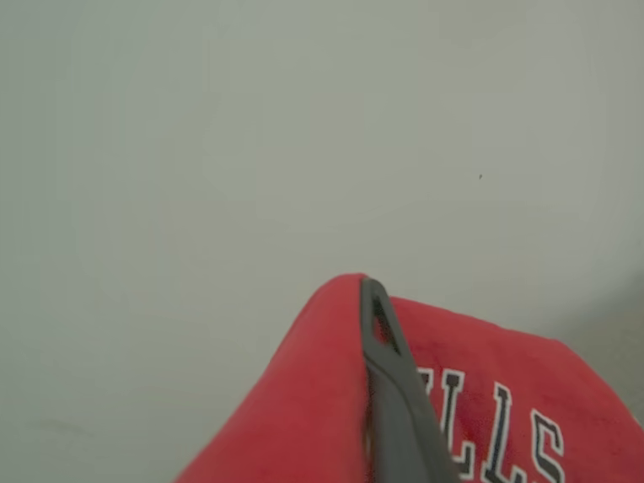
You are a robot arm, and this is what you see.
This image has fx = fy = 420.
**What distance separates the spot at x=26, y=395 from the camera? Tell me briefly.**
Its depth is about 0.358 m.

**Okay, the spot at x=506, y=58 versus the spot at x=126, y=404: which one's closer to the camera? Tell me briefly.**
the spot at x=126, y=404

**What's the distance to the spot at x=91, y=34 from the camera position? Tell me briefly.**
0.330 m from the camera.

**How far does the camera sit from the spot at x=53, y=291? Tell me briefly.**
The spot at x=53, y=291 sits about 0.349 m away.

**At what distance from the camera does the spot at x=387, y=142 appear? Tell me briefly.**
It's roughly 0.425 m from the lens.

